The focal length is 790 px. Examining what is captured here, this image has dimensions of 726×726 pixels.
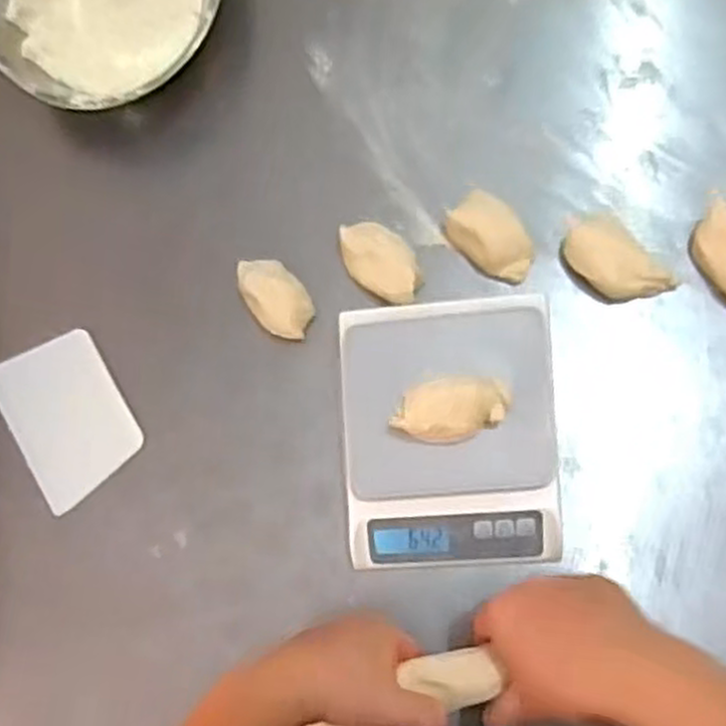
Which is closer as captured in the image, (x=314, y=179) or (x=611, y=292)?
(x=611, y=292)

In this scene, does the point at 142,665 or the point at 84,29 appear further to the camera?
the point at 84,29

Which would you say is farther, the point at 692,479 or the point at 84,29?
the point at 84,29

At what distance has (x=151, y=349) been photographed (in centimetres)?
61.9

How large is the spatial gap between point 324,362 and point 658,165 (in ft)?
0.898

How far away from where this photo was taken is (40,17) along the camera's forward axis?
0.653 meters

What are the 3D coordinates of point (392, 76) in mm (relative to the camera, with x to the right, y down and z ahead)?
(20, -208, 653)

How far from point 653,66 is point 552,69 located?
0.227 ft

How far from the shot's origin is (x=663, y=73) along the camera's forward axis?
62.0 cm

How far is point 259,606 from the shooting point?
22.36 inches

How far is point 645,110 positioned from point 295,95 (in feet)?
0.848

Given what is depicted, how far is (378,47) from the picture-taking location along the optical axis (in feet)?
2.158

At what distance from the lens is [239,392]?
1.977ft

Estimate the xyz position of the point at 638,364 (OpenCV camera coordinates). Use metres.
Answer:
(0.193, 0.007, 0.579)

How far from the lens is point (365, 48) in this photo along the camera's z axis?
0.659 meters

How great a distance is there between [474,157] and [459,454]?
22.6 centimetres

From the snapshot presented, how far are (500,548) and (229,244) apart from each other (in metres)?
0.306

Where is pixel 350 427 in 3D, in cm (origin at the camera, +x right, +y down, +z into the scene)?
(-1.0, 5.1, 57.2)

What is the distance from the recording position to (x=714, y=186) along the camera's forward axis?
0.601m

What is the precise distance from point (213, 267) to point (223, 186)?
69 mm

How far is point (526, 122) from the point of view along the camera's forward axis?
631 millimetres
